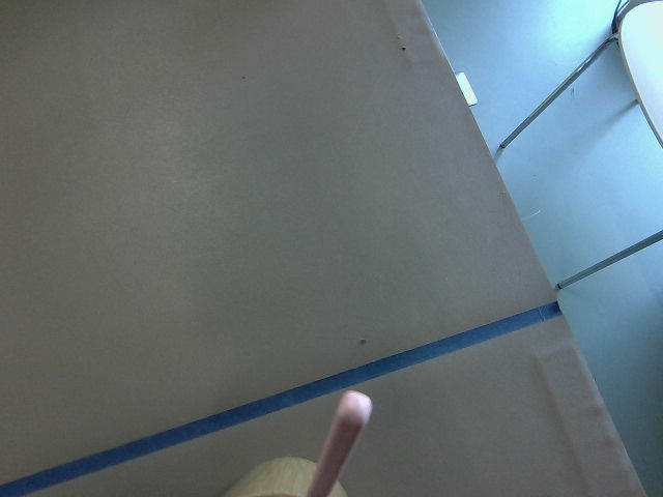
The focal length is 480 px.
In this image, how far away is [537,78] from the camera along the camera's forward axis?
1.475 metres

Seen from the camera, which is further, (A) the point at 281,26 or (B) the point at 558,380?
(A) the point at 281,26

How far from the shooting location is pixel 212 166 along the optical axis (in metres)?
0.357

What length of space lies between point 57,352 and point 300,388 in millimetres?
161

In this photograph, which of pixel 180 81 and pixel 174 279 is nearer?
pixel 174 279

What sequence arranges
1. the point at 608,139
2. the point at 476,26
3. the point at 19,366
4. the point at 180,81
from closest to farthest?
the point at 19,366
the point at 180,81
the point at 608,139
the point at 476,26

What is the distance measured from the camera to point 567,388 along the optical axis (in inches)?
12.76

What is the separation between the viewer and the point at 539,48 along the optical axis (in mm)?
1509

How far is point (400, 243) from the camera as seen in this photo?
348 mm

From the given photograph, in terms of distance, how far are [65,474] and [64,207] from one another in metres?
0.177

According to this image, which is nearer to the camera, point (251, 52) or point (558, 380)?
point (558, 380)

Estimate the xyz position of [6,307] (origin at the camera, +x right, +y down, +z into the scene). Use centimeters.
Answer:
(-21.7, 4.0, 31.8)

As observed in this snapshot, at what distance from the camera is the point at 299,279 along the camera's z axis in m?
0.336

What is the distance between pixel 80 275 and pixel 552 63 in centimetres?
156.7

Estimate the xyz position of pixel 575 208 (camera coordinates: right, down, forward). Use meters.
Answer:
(0.685, -0.108, 1.352)

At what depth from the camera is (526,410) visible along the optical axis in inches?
12.53

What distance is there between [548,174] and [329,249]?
4.018ft

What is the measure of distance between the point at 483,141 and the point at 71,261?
1.037 ft

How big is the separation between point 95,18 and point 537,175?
1.257 m

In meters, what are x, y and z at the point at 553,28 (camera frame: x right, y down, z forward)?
(0.710, -0.704, 1.537)

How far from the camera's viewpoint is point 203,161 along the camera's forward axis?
35.8 cm

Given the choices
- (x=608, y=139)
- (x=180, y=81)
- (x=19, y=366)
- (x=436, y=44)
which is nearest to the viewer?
(x=19, y=366)

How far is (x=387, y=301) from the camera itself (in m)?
0.335
